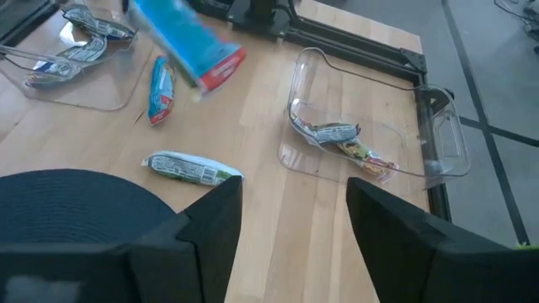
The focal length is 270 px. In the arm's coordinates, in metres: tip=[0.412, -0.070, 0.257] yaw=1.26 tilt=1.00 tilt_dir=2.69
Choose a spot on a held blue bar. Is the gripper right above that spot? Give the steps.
Held blue bar: pixel (187, 48)
Going straight down, the gripper lands at: (227, 295)
Gap right in the image ~ -0.058 m
Gap up in the image ~ 0.097 m
Image right, in the arm's axes = (cos(yaw), sin(yaw)) = (cos(1.26), sin(1.26)) = (0.306, 0.952)
Image up, in the arm's axes = (-sin(yaw), cos(yaw)) = (-0.952, 0.306)
Move = gap right * image right + gap up * image up = -0.058 * (0.306, 0.952) + 0.097 * (-0.952, 0.306) = (-0.110, -0.026) m
Target = tip + move = (0.412, -0.070) + (-0.110, -0.026) = (0.302, -0.096) m
Length of the move = sqrt((-0.110)**2 + (-0.026)**2) = 0.113 m
Lined up (within 0.02 m)? 0.113 >= 0.02, so no
